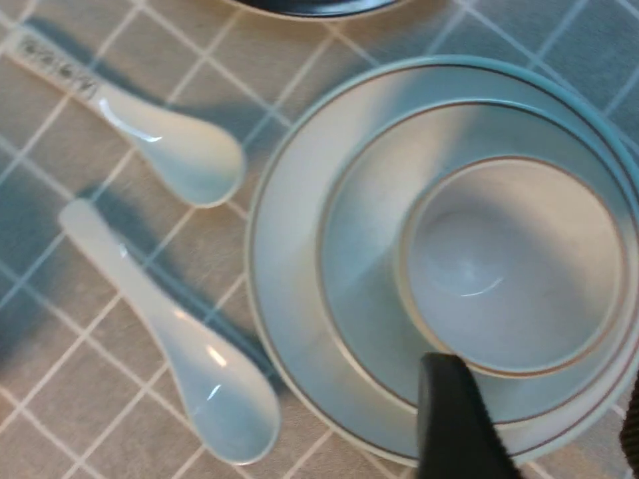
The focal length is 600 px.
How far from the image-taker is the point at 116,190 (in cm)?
27.1

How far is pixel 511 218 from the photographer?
0.883 ft

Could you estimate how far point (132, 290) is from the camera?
0.895 ft

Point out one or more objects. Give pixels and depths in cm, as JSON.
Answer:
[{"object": "stacked plate", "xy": [284, 233], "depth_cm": 26.0}, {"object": "spoon", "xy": [178, 346], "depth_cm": 27.3}]

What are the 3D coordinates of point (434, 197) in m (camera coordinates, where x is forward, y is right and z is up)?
(0.268, 0.051, 0.019)

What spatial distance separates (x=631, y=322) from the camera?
0.268m

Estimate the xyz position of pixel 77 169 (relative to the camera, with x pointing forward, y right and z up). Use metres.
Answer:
(0.271, -0.109, 0.031)

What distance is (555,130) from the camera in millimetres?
260

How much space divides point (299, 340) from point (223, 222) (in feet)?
0.209

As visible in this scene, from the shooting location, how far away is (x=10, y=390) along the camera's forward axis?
273 millimetres

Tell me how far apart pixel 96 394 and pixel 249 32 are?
0.584ft

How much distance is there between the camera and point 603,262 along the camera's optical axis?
10.60 inches

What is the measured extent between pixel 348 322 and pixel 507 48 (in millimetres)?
141

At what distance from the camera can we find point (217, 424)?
0.274 metres

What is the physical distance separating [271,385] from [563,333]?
0.437 ft
